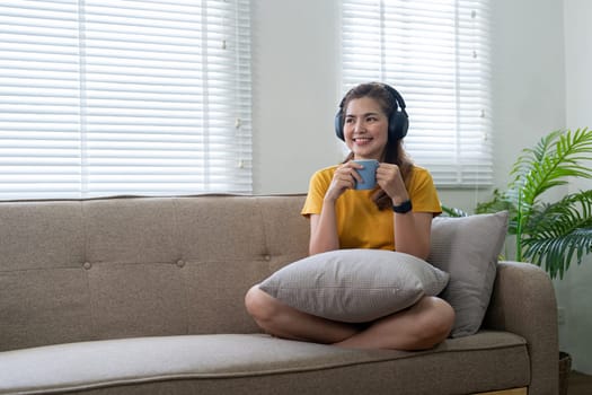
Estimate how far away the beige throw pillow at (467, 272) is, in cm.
220.5
